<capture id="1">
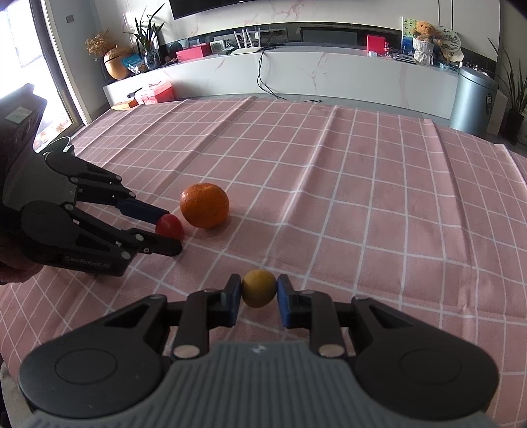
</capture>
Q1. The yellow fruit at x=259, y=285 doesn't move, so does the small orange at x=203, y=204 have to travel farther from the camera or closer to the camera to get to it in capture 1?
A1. Closer

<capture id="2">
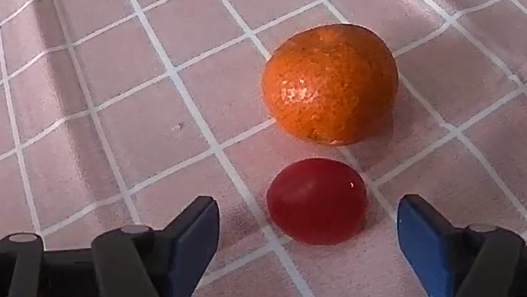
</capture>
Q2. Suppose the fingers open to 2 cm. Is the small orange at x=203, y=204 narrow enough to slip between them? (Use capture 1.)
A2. No

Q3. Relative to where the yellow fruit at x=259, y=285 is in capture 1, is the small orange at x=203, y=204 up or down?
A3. Up

